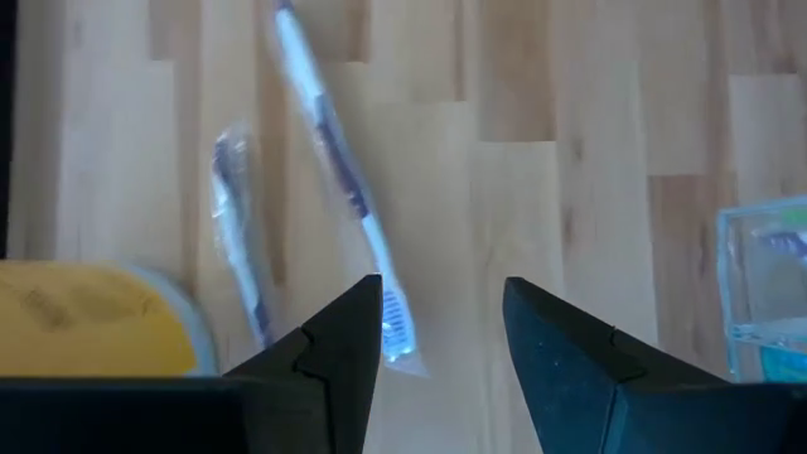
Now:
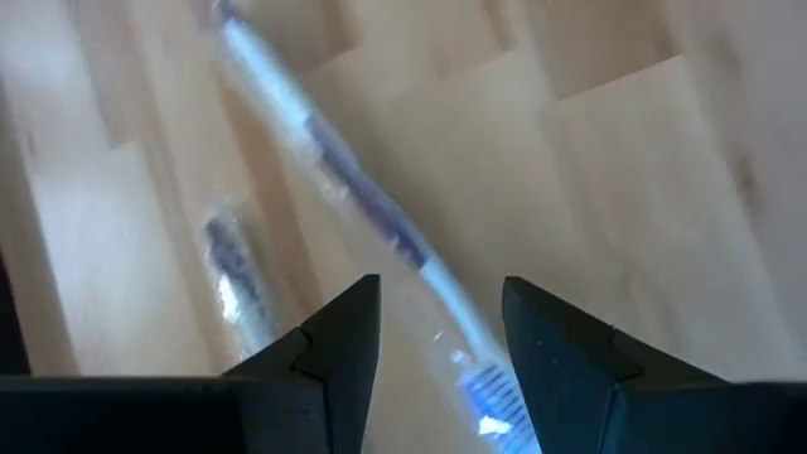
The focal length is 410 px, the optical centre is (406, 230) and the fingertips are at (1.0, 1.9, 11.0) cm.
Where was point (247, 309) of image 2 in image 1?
[229, 210]
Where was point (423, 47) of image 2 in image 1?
[408, 77]
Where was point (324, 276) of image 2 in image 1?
[294, 200]
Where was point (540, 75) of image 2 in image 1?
[475, 121]
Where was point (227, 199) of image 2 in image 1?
[239, 129]
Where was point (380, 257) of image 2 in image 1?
[338, 202]
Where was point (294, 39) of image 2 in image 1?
[325, 40]
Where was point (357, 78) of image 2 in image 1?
[359, 81]
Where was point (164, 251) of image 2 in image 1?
[173, 151]
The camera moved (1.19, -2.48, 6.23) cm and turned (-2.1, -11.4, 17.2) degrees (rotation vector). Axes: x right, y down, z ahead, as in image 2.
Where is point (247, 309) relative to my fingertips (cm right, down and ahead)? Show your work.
Same point in image 1: (229, 210)
Lens distortion: small
Corrected for the turn = (229, 210) rotated by (2.1, 11.4, -17.2) degrees = (318, 235)
Disparity in y = 235 - 309 = -74 px
Pixels from centre = 235 - 230 = 5 px
Depth = (focal length · move down - pixels from centre · move ahead) / disparity = (410 · (-2.48) - 5 · 6.23) / (-74) = (-1016.8 - 31.15) / (-74) = -1047.95 / (-74) = 14.2 cm
Right of the camera = (x - centre x) · depth / focal length = (247 - 406) · 14.2 / 410 = -5.5 cm
Down from the camera = (y - centre y) · depth / focal length = (309 - 230) · 14.2 / 410 = 2.7 cm
Offset = (right, down, depth) - fingertips = (-5.5, 2.7, 14.2) - (1.0, 1.9, 11.0) = (-6.5, 0.8, 3.2) cm
Between the fingers? no
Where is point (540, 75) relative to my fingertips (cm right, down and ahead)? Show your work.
Same point in image 1: (475, 121)
Lens distortion: small, but the parallax is too slight for a reliable depth
Estimated depth ≈ 12.7 cm
Right of the camera = (x - centre x) · depth / focal length = (540 - 406) · 12.7 / 410 = 4.2 cm
Down from the camera = (y - centre y) · depth / focal length = (75 - 230) · 12.7 / 410 = -4.8 cm
Offset = (right, down, depth) - fingertips = (4.2, -4.8, 12.7) - (1.0, 1.9, 11.0) = (3.2, -6.7, 1.7) cm
Between the fingers? no
